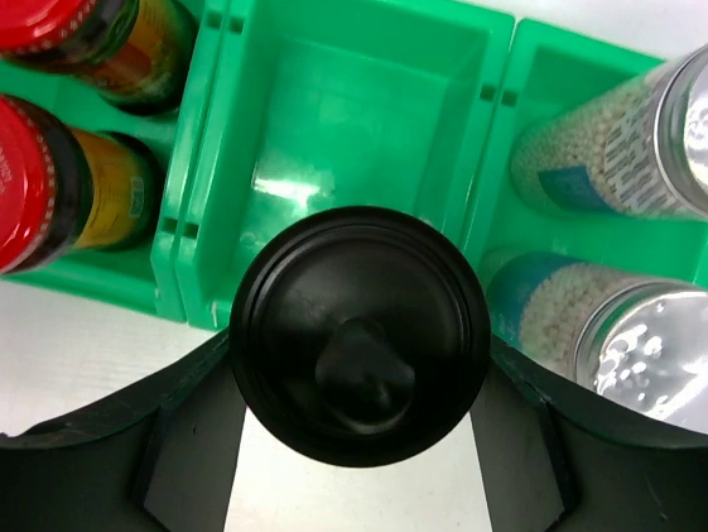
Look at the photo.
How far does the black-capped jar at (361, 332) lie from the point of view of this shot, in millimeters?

96

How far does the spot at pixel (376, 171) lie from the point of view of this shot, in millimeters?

291

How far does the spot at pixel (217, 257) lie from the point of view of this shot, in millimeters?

251

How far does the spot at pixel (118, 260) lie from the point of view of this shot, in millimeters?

261

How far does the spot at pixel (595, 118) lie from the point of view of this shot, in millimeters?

201

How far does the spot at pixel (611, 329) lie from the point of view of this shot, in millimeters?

154

